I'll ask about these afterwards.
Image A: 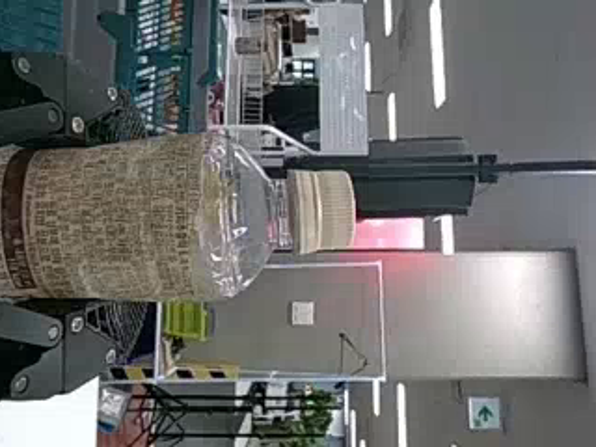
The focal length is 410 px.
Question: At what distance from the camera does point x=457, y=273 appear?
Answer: approximately 2.3 m

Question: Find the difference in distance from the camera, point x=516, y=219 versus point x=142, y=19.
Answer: approximately 2.3 m

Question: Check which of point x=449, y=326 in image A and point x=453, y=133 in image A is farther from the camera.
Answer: point x=453, y=133 in image A

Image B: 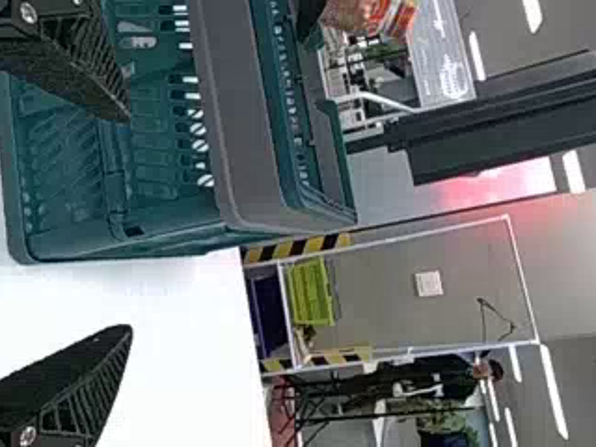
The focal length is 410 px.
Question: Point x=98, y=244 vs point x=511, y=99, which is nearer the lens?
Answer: point x=98, y=244

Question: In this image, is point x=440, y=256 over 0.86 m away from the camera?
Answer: yes

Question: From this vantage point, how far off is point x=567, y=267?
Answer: approximately 2.0 m

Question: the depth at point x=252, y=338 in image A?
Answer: approximately 2.3 m

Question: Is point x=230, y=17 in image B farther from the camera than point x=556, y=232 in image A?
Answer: no

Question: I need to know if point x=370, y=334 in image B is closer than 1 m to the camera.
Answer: no

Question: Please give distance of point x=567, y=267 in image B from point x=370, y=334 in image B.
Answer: approximately 1.0 m

